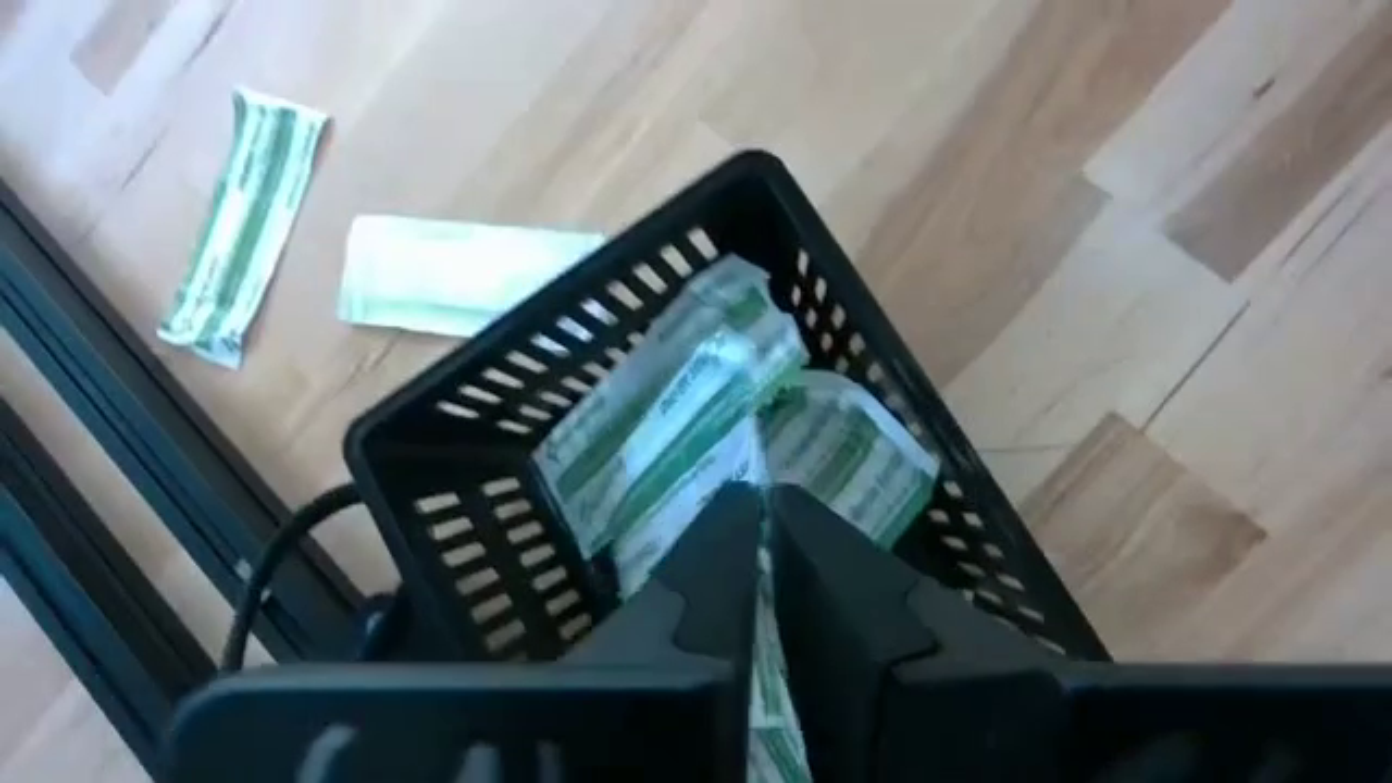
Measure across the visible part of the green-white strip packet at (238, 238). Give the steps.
Actual size ≈ 9.0 cm
Edges: (202, 354), (282, 101)
Size in the image = √((282 - 202)² + (354 - 101)²) = 265 px
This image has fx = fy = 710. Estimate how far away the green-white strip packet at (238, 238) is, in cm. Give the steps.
Distance from the camera = focal length × actual size / size in the image = 710 × 9.0 / 265 = 24.1 cm
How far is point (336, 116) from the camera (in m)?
0.232
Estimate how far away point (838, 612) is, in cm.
6.8
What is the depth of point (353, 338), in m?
0.226
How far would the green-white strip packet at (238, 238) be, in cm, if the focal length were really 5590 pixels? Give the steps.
Distance from the camera = focal length × actual size / size in the image = 5590 × 9.0 / 265 = 189.8 cm
